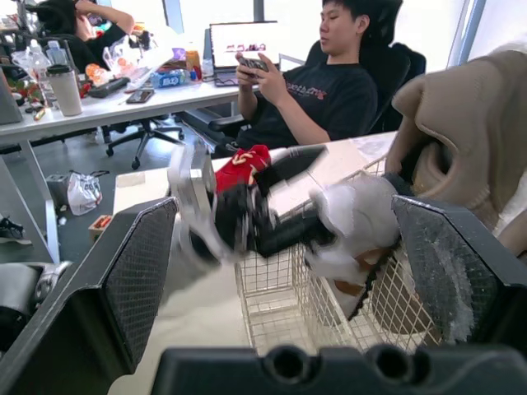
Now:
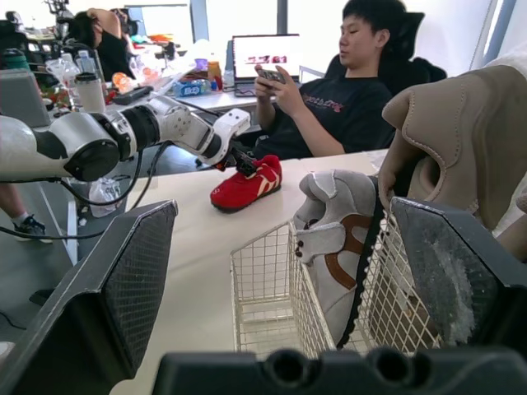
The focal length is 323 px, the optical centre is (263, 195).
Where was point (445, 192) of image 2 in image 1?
[457, 179]
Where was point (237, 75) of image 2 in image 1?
[216, 64]
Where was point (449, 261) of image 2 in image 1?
on the gripper
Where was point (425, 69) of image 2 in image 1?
[405, 55]
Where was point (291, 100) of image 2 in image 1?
[275, 88]
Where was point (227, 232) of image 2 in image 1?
hidden
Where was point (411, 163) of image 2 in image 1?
[416, 151]
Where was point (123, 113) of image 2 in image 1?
moved
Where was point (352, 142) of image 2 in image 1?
[337, 129]
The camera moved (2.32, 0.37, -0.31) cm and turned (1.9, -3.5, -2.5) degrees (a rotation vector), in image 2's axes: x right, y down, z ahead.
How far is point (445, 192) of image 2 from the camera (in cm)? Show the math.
Match in image 1: (457, 179)
Lens distortion: small
Without the rotation = (457, 179) rotated by (-1.9, 3.5, 2.5) degrees = (485, 199)
Parallax in x = 485 - 445 = 40 px
Pixels from centre = 485 - 263 = 222 px
Depth = (focal length × move right - pixels from centre × move ahead) / parallax = (323 × 2.32 - 222 × (-0.31)) / 40 = (749.36 - (-68.82)) / 40 = 818.18 / 40 = 20.5 cm
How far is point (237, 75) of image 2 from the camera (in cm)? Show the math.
Match in image 1: (216, 64)
Lens distortion: small
Without the rotation = (216, 64) rotated by (-1.9, 3.5, 2.5) degrees = (242, 76)
Parallax in x = 242 - 237 = 5 px, too small to triangulate
Depth ≈ 158.4 cm
